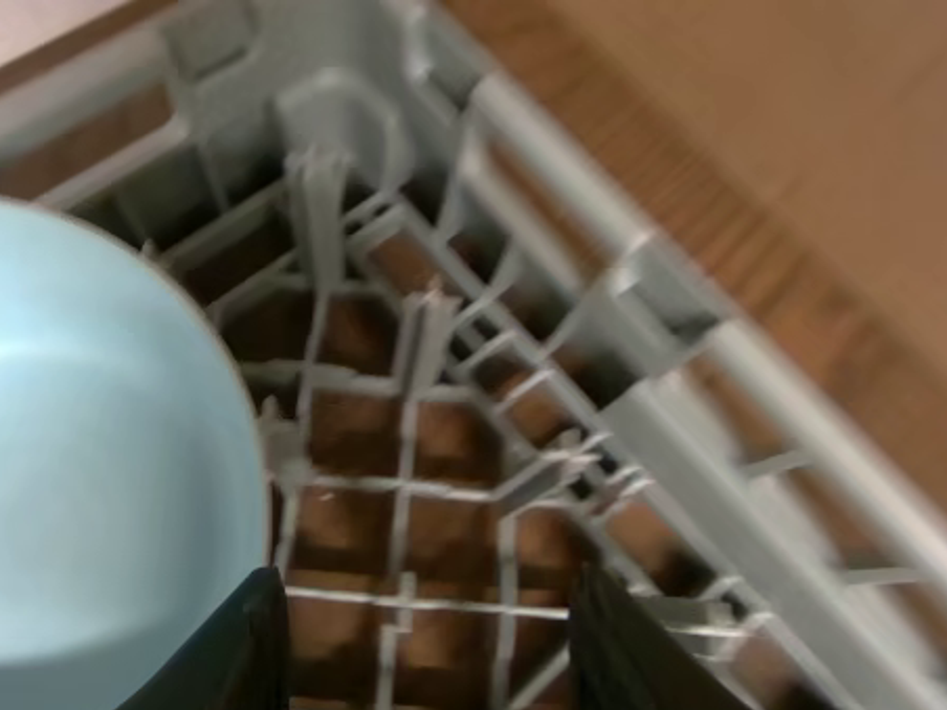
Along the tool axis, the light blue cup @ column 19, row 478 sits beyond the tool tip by 6.8 cm.
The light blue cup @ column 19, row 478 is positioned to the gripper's left.
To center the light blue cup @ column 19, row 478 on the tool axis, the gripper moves 10.4 cm to the left and 2.2 cm down.
